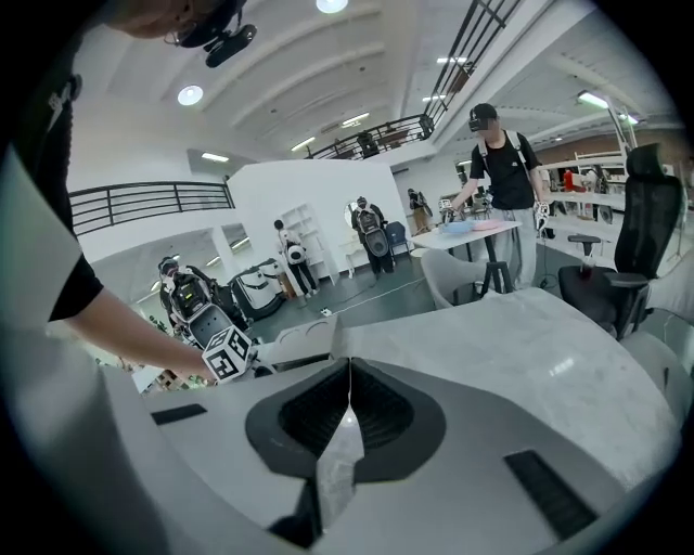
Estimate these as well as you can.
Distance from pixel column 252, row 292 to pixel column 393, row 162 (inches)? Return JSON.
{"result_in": 199.5}
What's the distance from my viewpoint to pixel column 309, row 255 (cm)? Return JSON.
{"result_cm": 383.8}
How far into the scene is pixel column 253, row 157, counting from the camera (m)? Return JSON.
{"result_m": 4.864}
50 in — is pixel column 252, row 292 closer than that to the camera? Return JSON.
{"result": false}
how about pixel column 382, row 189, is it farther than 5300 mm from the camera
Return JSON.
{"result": false}
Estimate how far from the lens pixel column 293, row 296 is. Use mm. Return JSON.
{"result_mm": 3789}
